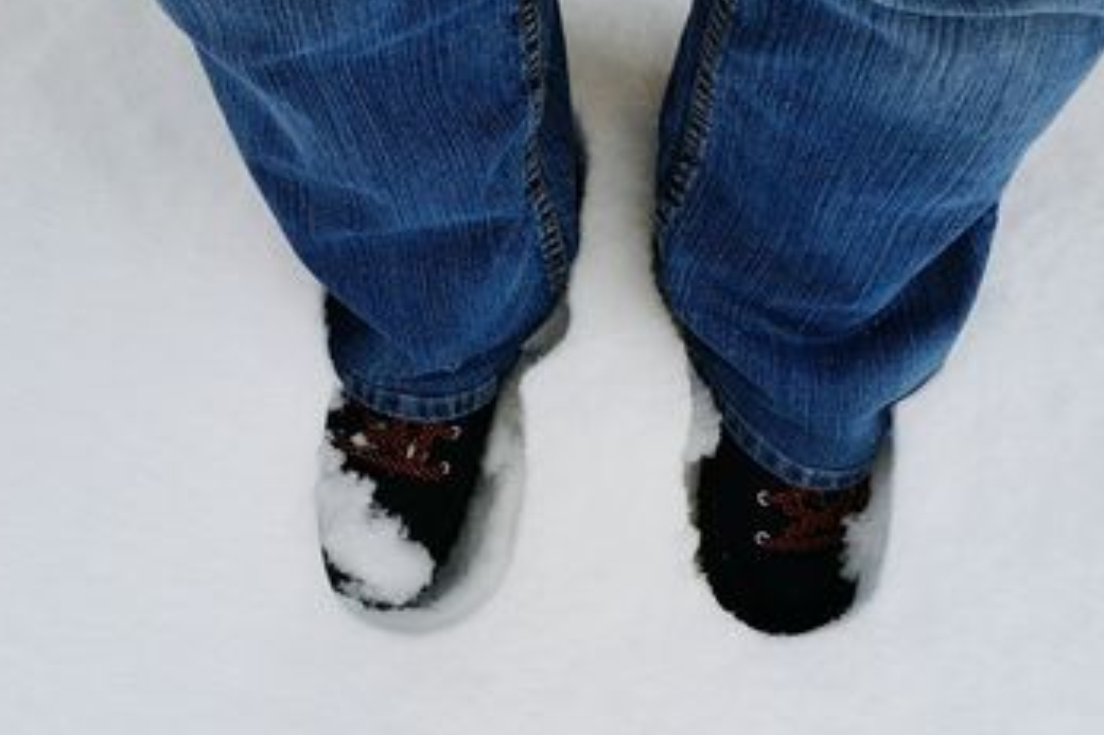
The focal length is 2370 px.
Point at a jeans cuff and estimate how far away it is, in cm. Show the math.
Pixel: (771, 450)
Endpoints: (691, 364), (860, 482)
Size in the image = sqrt((860 - 691)^2 + (482 - 364)^2) = 206 px
True size ≈ 13.0 cm
Distance = focal length * true size / size in the image = 2370 * 13.0 / 206 = 149.6 cm
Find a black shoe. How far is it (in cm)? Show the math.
Pixel: (396, 501)
Endpoints: (364, 602), (418, 424)
Size in the image = sqrt((418 - 364)^2 + (602 - 424)^2) = 186 px
True size ≈ 12.0 cm
Distance = focal length * true size / size in the image = 2370 * 12.0 / 186 = 152.9 cm
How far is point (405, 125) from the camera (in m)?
1.22
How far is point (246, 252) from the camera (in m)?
1.55
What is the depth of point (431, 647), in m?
1.52
